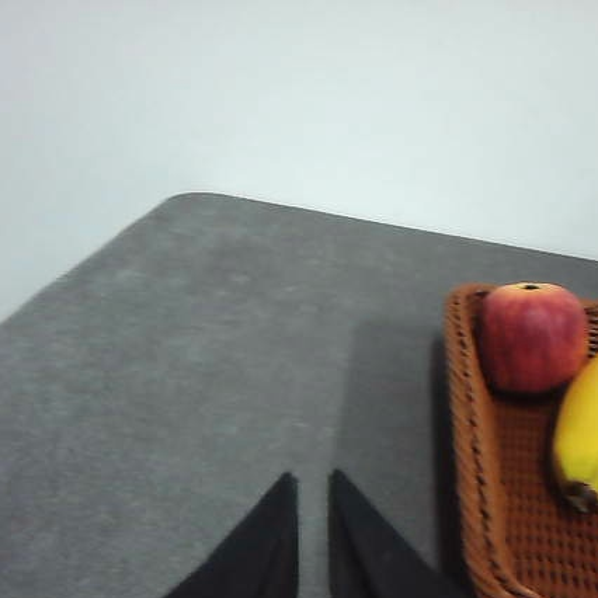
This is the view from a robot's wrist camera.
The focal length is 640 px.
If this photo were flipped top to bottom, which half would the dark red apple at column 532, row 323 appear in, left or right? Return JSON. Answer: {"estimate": "right"}
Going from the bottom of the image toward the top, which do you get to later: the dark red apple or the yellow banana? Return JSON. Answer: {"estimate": "the dark red apple"}
